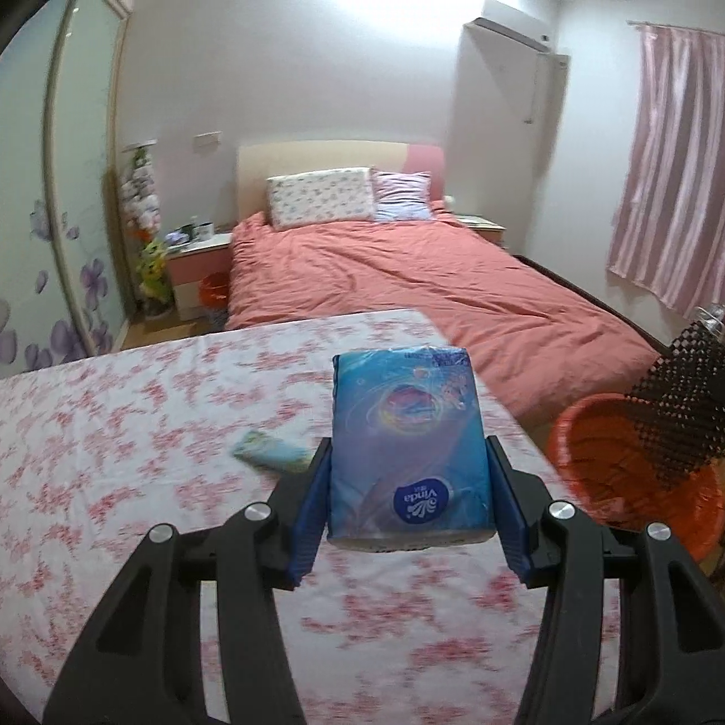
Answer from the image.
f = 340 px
Suppose the picture is shown in a mirror. Does the orange basket at pixel (594,449) then appear on the left?

yes

Does the orange basket at pixel (594,449) come before or after the image centre in a left-to-right scan?

after

